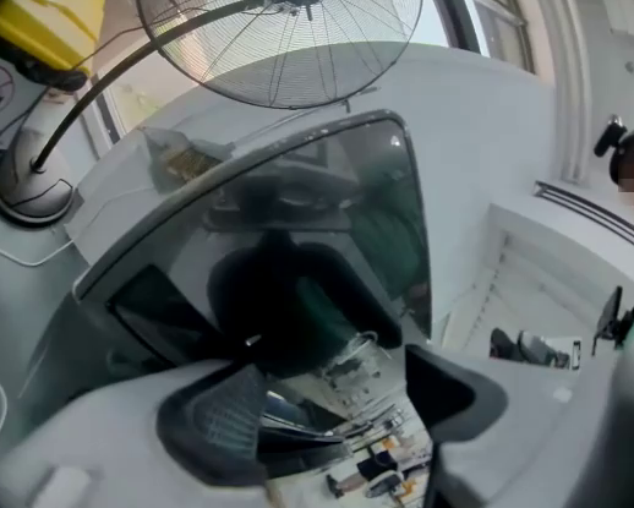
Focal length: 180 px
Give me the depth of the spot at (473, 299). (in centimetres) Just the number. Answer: 191.5
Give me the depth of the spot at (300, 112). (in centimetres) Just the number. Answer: 57.3
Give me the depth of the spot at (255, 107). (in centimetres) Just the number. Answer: 53.6
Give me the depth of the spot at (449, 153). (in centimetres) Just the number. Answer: 85.7
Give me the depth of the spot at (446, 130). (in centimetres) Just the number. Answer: 78.0
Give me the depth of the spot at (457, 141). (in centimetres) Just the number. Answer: 82.5
